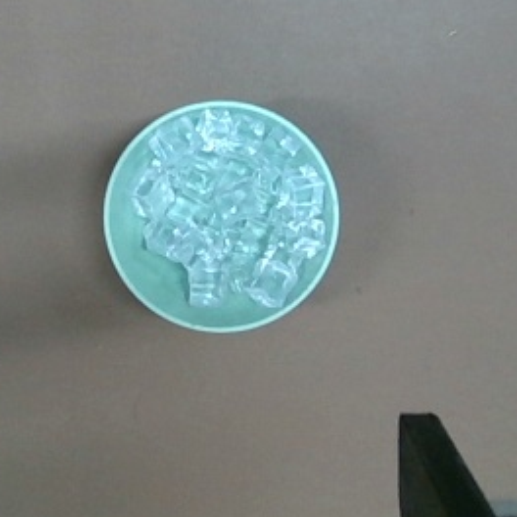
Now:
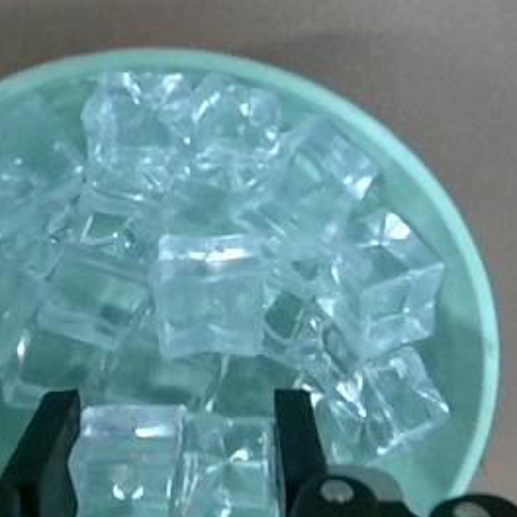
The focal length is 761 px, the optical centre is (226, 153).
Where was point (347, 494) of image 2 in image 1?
on the gripper
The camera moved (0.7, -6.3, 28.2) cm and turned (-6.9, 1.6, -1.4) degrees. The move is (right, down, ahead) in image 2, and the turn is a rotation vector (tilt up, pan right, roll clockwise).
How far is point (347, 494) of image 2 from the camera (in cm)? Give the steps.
Same point in image 1: it moves with the camera, so can't triangulate
Depth by eye: about 11.4 cm
